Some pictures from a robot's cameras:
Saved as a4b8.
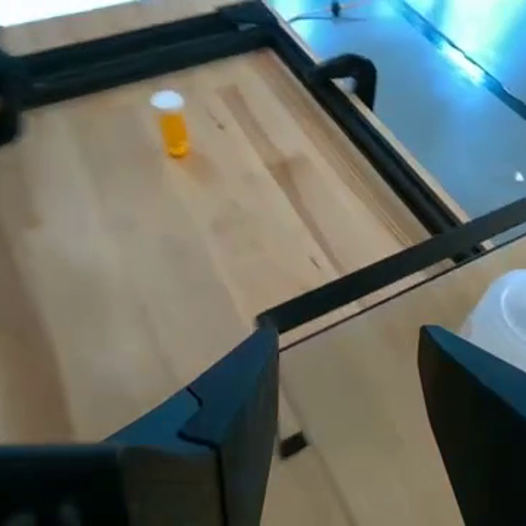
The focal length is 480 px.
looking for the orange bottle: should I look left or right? left
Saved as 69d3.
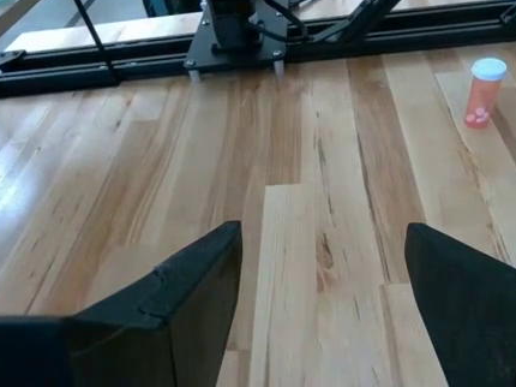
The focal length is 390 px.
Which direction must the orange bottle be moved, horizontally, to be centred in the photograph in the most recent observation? left
